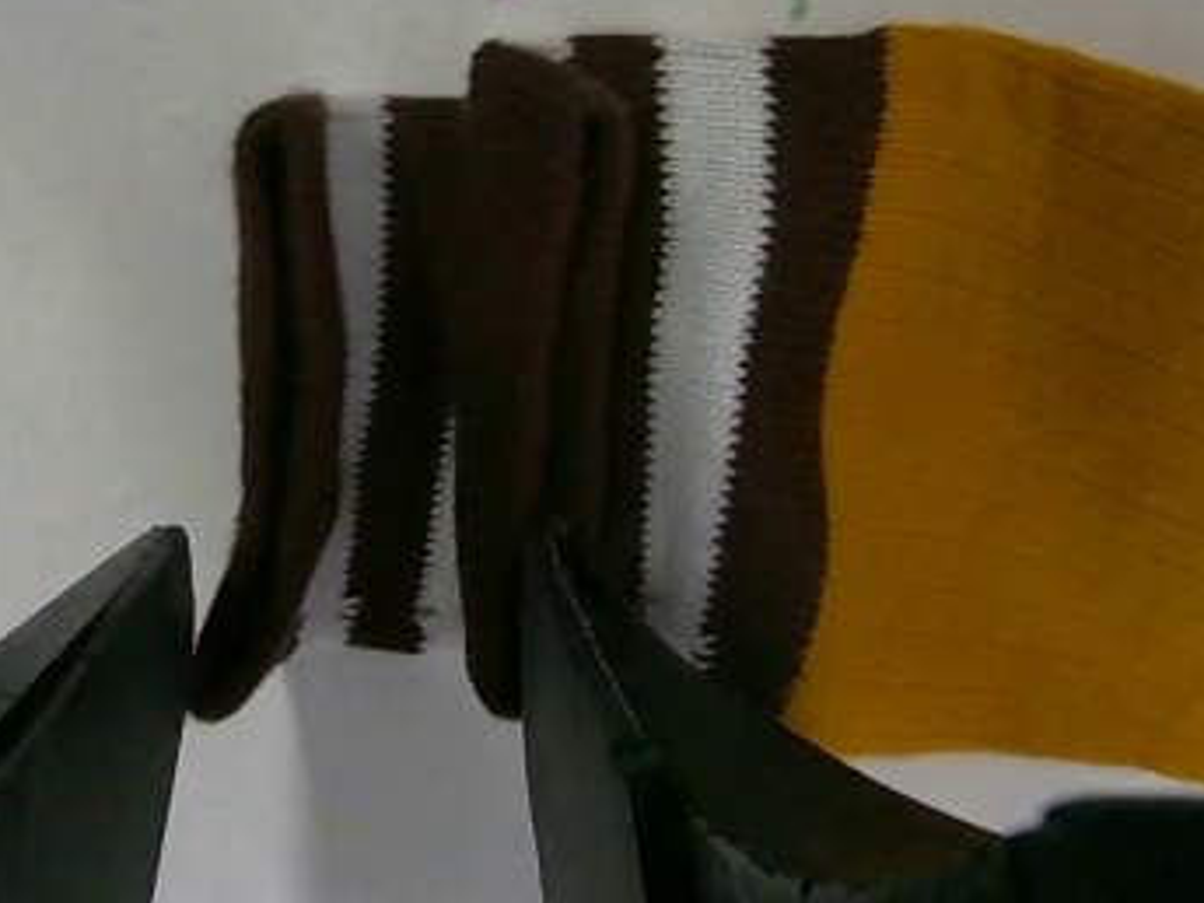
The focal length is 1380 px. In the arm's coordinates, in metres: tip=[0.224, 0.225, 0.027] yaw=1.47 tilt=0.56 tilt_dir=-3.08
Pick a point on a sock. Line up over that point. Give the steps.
Sock: at (1006, 393)
Spot straight below the gripper: (369, 510)
Error right in the picture ≈ 0.071 m
Error up in the picture ≈ 0.017 m
Picture right, in the arm's axes = (cos(yaw), sin(yaw)) = (cos(1.47), sin(1.47)) = (0.101, 0.995)
Picture up, in the arm's axes = (-sin(yaw), cos(yaw)) = (-0.995, 0.101)
Move = error right * picture right + error up * picture up = 0.071 * (0.101, 0.995) + 0.017 * (-0.995, 0.101) = (-0.010, 0.072) m
Target = tip + move = (0.224, 0.225) + (-0.010, 0.072) = (0.214, 0.297) m
Distance to move = sqrt((-0.010)^2 + 0.072^2) = 0.073 m
Lined up to begin with (within 0.02 m)? 0.073 >= 0.02, so no
